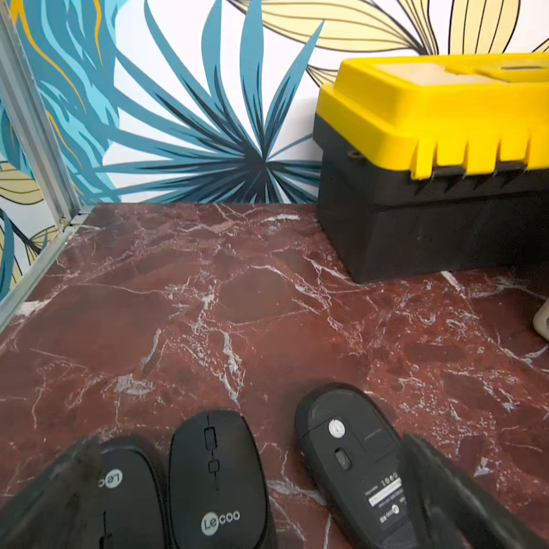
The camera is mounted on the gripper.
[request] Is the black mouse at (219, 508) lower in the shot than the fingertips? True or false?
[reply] true
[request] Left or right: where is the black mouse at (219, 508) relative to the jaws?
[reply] left
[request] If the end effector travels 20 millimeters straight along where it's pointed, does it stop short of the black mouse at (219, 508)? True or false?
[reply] true
